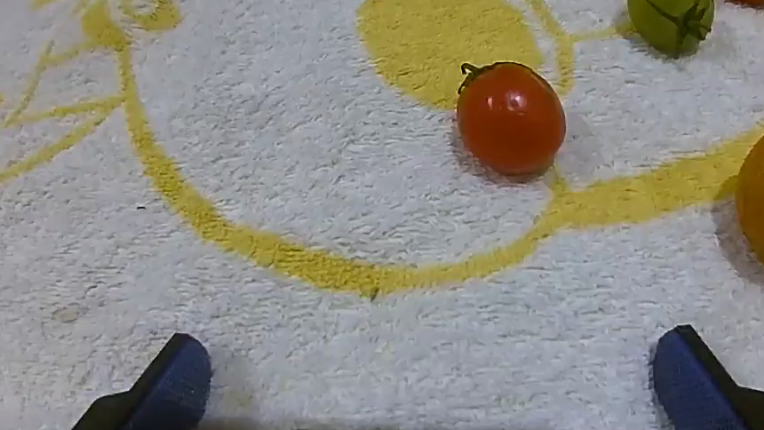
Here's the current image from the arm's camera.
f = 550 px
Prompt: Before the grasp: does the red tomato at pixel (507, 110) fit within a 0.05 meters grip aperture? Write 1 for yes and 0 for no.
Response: 1

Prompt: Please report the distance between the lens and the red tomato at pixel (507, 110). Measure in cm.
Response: 12.5 centimeters

